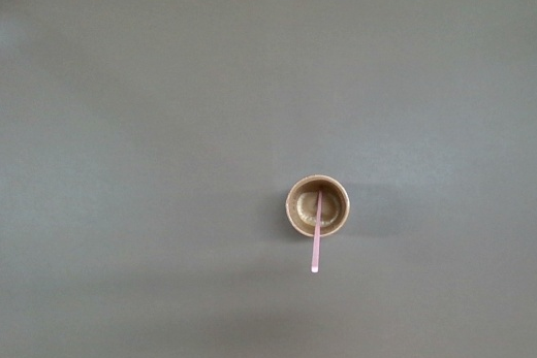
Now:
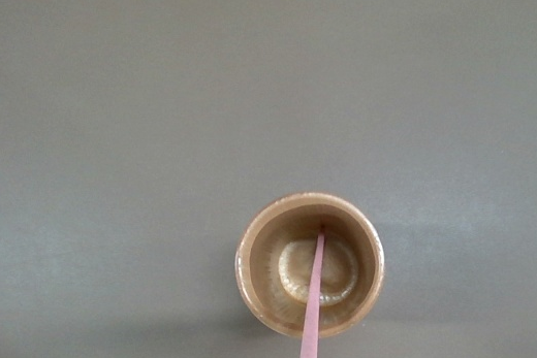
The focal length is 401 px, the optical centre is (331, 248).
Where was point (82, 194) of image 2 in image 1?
[186, 166]
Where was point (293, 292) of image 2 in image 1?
[305, 219]
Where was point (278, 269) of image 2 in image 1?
[297, 208]
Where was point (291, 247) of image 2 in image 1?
[303, 195]
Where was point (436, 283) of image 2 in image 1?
[381, 215]
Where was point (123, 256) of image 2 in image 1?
[211, 200]
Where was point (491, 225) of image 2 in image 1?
[411, 184]
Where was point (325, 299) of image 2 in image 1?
[323, 224]
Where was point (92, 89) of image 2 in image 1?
[188, 104]
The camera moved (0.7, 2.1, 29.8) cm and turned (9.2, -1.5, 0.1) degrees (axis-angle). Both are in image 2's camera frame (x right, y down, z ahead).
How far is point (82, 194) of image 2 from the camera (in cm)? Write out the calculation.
Match in image 1: (186, 166)
Lens distortion: small
Without the rotation = (186, 166) rotated by (-9.2, 1.5, -0.1) degrees = (200, 232)
Disparity in x = 200 - 82 = 118 px
Pixels from centre = 200 - 331 = -131 px
Depth = (focal length * move right - pixels from centre * move ahead) / disparity = (401 * 0.7 - (-131) * 29.8) / 118 = (280.7 - (-3903.8)) / 118 = 4184.5 / 118 = 35.5 cm
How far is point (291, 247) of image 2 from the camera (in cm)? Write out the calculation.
Match in image 1: (303, 195)
Lens distortion: small
Without the rotation = (303, 195) rotated by (-9.2, 1.5, -0.1) degrees = (314, 260)
Disparity in x = 314 - 291 = 23 px
Pixels from centre = 314 - 331 = -17 px
Depth = (focal length * move right - pixels from centre * move ahead) / disparity = (401 * 0.7 - (-17) * 29.8) / 23 = (280.7 - (-506.6)) / 23 = 787.3 / 23 = 34.2 cm
